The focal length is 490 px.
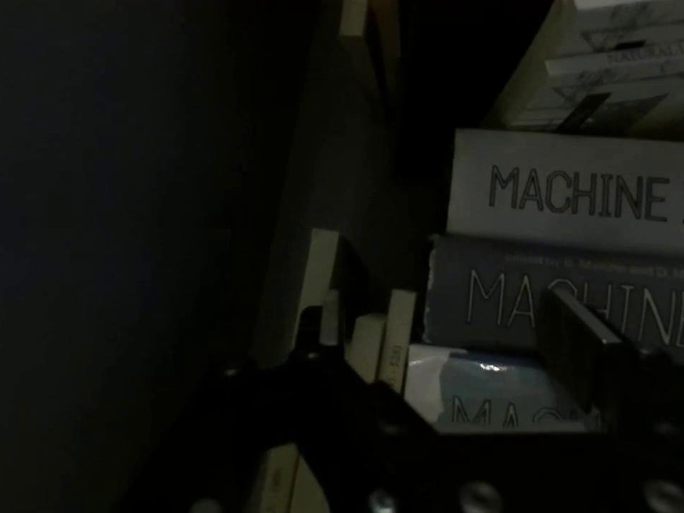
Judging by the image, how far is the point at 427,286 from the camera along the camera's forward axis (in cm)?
16.8

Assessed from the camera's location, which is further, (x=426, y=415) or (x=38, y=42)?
(x=426, y=415)

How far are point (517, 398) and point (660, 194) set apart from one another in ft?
0.281

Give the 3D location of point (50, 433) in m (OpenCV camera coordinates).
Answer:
(-0.083, 0.051, 0.141)

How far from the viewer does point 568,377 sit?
5.63 inches

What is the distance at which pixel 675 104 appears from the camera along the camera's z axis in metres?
0.163

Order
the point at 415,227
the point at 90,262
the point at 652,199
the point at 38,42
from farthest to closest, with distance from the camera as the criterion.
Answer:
the point at 415,227, the point at 652,199, the point at 90,262, the point at 38,42

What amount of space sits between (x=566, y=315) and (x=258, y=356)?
0.230 m

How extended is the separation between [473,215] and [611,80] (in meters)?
0.058

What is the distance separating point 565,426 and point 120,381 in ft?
0.495

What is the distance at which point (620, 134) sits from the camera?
18.3cm

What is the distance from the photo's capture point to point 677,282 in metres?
0.158

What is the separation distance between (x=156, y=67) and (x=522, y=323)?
5.85 inches

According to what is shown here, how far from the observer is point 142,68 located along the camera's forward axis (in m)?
0.154

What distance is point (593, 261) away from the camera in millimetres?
163

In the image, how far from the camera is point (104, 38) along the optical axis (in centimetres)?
13.5

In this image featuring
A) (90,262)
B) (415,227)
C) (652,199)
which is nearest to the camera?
(90,262)

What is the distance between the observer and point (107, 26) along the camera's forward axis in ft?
0.446

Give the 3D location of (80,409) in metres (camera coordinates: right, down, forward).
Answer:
(-0.081, 0.048, 0.153)

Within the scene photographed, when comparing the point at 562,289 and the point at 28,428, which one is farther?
the point at 562,289

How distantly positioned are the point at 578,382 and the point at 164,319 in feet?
0.500

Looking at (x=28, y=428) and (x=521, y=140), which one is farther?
(x=521, y=140)

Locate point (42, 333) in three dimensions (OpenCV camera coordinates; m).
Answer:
(-0.079, 0.020, 0.130)
